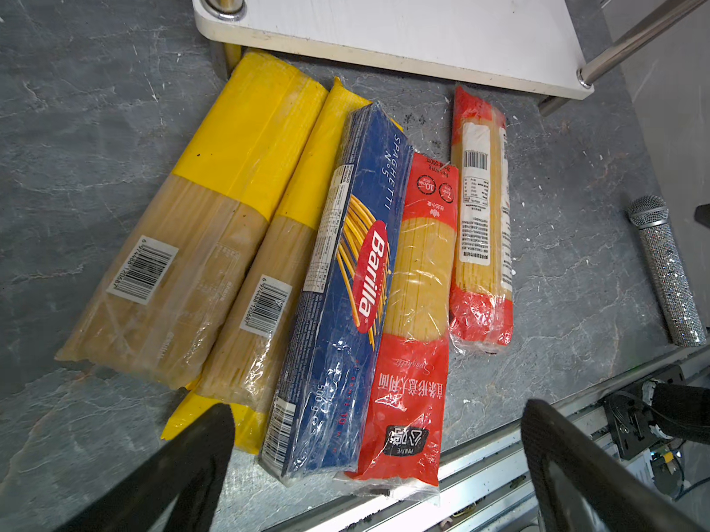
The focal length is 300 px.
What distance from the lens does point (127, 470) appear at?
8.21 inches

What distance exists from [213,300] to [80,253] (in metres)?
0.097

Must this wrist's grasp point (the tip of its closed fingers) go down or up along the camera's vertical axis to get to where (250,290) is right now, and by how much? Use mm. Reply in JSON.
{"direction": "up", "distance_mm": 31}

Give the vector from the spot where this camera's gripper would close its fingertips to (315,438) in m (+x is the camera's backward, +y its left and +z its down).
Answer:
(-0.100, 0.031, 0.055)

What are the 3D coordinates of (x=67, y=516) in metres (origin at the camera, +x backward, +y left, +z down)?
(-0.196, 0.168, 0.138)

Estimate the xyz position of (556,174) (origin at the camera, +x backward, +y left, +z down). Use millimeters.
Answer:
(-427, -309, -132)

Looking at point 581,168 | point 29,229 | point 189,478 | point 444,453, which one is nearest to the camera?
point 189,478

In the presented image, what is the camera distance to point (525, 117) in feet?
1.394

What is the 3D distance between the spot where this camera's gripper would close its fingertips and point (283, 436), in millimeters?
126

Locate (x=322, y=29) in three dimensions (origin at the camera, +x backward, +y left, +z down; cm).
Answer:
(-24.5, 2.6, -18.6)

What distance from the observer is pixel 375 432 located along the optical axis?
235 millimetres

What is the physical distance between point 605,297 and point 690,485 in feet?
0.876

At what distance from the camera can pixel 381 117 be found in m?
0.248

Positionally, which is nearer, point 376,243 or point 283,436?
point 283,436

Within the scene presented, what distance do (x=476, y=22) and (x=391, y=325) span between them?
0.336 m

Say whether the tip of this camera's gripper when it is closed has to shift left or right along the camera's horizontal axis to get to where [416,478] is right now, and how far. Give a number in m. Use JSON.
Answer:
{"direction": "right", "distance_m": 0.045}

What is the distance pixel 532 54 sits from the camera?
352 millimetres

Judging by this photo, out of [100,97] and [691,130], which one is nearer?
[100,97]

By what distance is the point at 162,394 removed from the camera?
8.71 inches

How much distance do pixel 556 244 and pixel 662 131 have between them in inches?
18.76

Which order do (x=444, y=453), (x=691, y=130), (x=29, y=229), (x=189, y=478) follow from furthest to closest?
1. (x=691, y=130)
2. (x=444, y=453)
3. (x=29, y=229)
4. (x=189, y=478)

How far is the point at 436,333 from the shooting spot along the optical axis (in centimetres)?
26.9

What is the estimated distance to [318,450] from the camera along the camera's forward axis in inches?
7.77

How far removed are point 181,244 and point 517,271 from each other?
0.355 meters

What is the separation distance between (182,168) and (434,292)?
0.738 feet

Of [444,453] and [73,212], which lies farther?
[444,453]

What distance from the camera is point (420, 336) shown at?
0.261 metres
